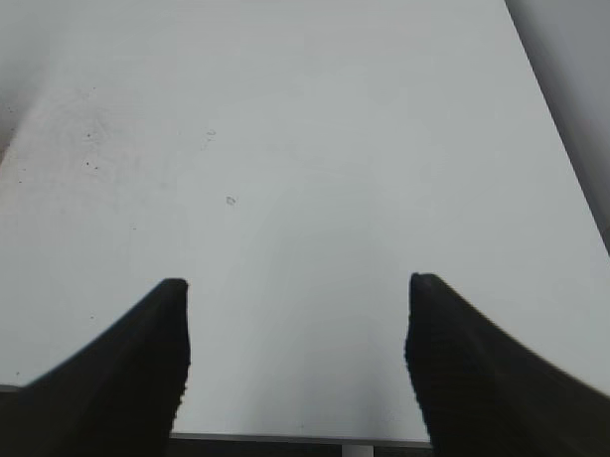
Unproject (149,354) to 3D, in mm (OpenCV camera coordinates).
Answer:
(-29, 23, 92)

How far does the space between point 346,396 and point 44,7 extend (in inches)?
21.26

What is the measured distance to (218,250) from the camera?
15.05 inches

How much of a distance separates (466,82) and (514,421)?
50.6 centimetres

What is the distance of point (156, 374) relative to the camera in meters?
0.096

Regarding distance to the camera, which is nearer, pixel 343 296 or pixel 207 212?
pixel 343 296

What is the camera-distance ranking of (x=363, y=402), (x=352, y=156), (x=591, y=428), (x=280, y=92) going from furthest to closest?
(x=280, y=92) → (x=352, y=156) → (x=363, y=402) → (x=591, y=428)

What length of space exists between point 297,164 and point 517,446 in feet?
1.260

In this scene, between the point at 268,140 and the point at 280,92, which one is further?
the point at 280,92

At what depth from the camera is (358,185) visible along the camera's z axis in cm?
42.9

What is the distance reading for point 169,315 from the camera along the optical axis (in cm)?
10.2

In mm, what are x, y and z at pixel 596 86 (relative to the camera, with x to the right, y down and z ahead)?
(297, -144, 495)

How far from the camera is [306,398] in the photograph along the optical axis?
322mm

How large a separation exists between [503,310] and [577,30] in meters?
0.356

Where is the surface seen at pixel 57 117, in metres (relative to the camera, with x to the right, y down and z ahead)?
(-0.231, -0.104, 0.456)

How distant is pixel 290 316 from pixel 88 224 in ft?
0.585

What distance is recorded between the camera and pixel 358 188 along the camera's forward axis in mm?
427

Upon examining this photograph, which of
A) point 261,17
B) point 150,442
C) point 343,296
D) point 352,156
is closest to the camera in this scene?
point 150,442

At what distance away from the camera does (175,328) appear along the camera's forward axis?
0.106m

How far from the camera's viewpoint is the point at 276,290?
0.365 metres

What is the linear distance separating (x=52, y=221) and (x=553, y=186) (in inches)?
16.86

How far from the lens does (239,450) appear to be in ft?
1.021

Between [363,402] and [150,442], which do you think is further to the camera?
[363,402]
